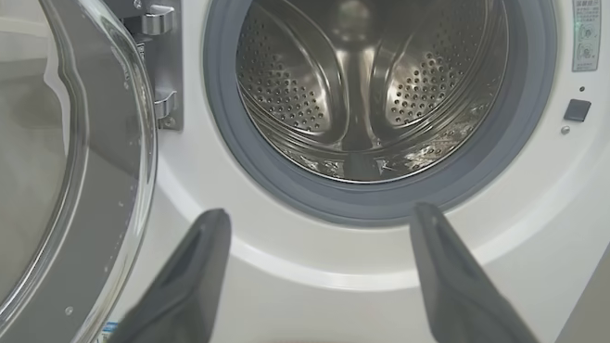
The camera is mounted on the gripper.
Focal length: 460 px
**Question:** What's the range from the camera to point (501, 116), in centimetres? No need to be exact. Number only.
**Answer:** 44

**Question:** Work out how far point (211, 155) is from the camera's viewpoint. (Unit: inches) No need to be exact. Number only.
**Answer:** 17

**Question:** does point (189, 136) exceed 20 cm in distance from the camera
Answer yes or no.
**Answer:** yes

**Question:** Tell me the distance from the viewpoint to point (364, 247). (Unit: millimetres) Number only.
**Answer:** 516

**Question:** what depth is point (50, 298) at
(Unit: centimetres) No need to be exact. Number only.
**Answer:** 33

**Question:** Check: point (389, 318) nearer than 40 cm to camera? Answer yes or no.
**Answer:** no

